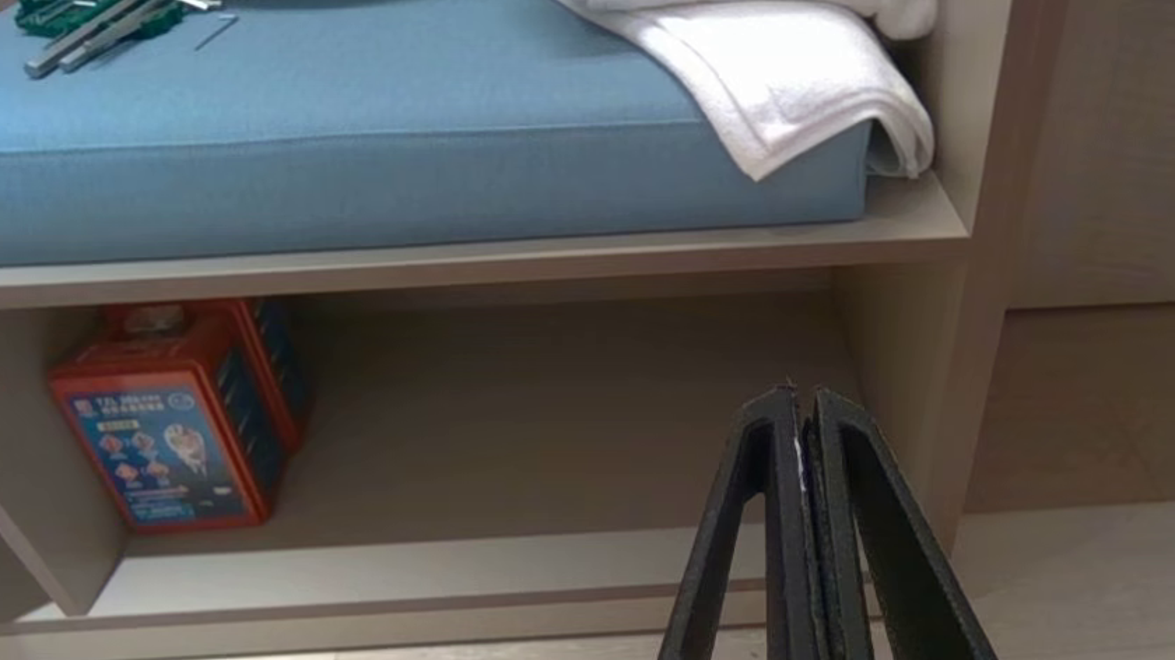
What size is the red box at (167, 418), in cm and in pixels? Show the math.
Actual size ≈ 19.8 cm
Endpoints: (134, 338), (212, 527)
Size in pixels = √((212 - 134)² + (527 - 338)²) = 204 px
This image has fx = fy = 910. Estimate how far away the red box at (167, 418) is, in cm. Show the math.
Distance from the camera = focal length × actual size / size in pixels = 910 × 19.8 / 204 = 88.3 cm
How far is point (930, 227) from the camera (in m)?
0.656
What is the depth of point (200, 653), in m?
0.889
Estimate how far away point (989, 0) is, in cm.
58.4
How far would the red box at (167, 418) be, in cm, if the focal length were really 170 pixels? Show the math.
Distance from the camera = focal length × actual size / size in pixels = 170 × 19.8 / 204 = 16.5 cm
